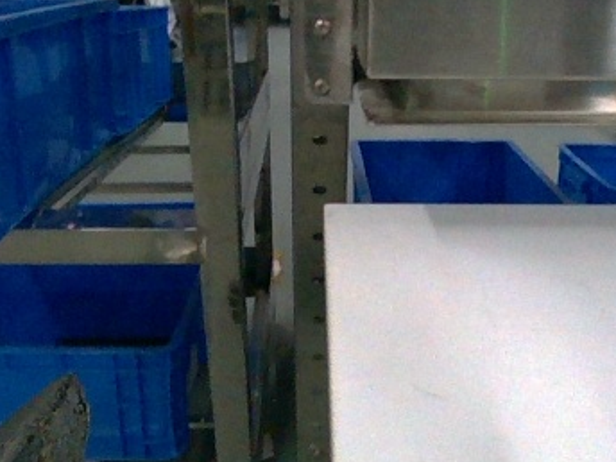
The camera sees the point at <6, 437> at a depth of 8.4 cm.
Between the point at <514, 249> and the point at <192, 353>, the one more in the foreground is the point at <514, 249>.
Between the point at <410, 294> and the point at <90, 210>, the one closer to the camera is the point at <410, 294>.
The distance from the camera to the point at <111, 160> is 89.8 cm.
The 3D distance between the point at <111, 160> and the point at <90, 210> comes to 21.4 cm.
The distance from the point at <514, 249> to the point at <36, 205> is 43.3 cm.
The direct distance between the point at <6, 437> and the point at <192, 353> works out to 90.3 cm.
